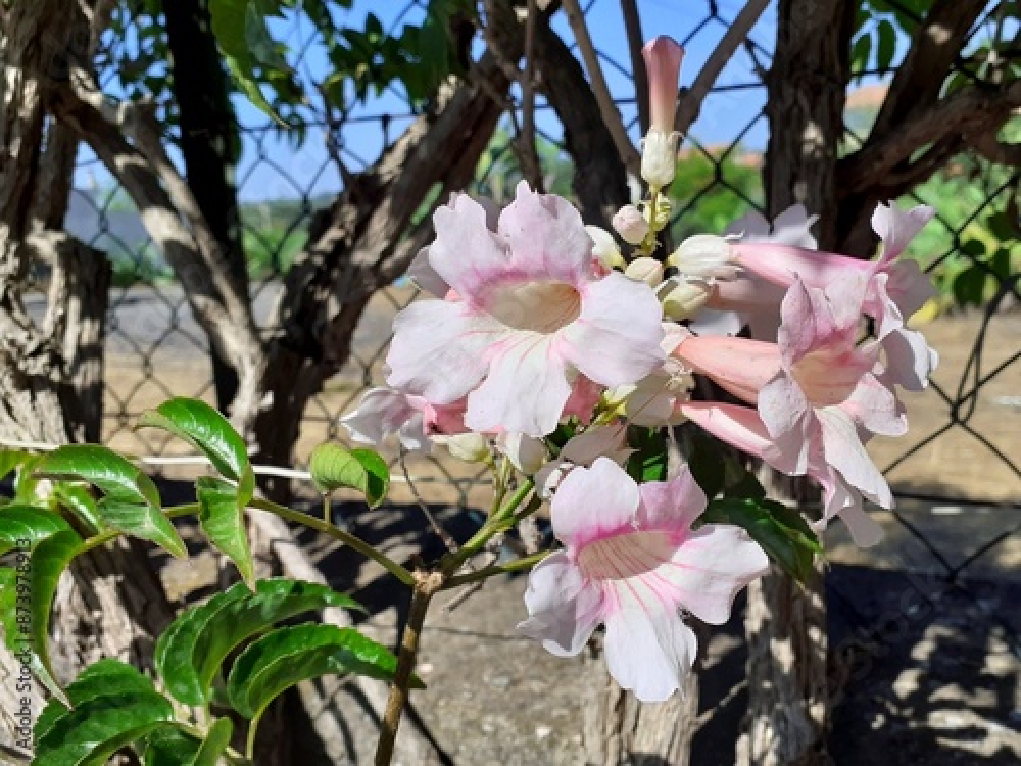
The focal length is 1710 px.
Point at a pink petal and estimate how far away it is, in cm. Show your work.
Location: (615, 331)
Opposite edges: (599, 383), (631, 280)
Span in pixels = √((631 - 599)² + (383 - 280)²) = 108 px
Actual span ≈ 2.5 cm
Distance from the camera = focal length · actual span / span in pixels = 1710 · 2.5 / 108 = 39.6 cm
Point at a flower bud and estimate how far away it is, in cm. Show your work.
Location: (662, 80)
Opposite edges: (650, 182), (662, 35)
Span in pixels = √((662 - 650)² + (182 - 35)²) = 147 px
Actual span ≈ 4.0 cm
Distance from the camera = focal length · actual span / span in pixels = 1710 · 4.0 / 147 = 46.5 cm
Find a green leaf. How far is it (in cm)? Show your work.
Location: (231, 630)
Opposite edges: (160, 671), (323, 585)
Span in pixels = √((323 - 160)² + (671 - 585)²) = 184 px
Actual span ≈ 5.6 cm
Distance from the camera = focal length · actual span / span in pixels = 1710 · 5.6 / 184 = 52.0 cm
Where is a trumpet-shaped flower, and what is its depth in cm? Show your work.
Location: (521, 317)
Opposite edges: (395, 336), (656, 301)
Span in pixels = √((656 - 395)² + (336 - 301)²) = 263 px
Actual span ≈ 6.4 cm
Distance from the camera = focal length · actual span / span in pixels = 1710 · 6.4 / 263 = 41.6 cm
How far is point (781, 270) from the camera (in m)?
0.454
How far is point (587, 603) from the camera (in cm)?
42.3
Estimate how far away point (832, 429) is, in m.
0.424
